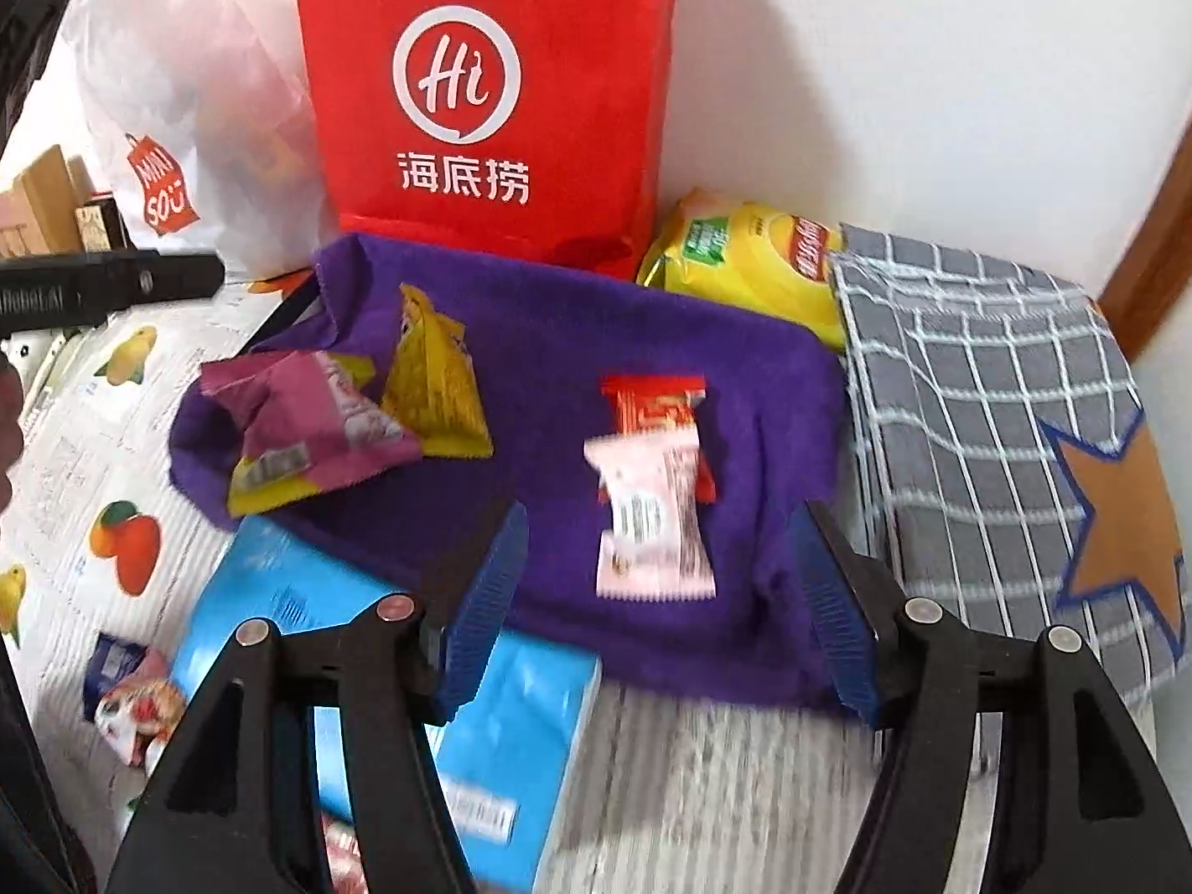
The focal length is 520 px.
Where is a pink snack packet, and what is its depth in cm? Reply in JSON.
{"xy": [650, 555], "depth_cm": 21.1}
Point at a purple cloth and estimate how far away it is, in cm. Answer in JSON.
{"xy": [548, 332], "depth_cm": 30.9}
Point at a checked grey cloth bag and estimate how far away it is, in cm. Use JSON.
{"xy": [1014, 498], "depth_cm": 23.9}
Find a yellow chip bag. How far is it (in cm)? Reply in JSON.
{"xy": [721, 249], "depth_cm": 32.4}
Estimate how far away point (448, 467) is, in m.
0.242
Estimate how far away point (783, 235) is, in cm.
34.2
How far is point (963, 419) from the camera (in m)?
0.270
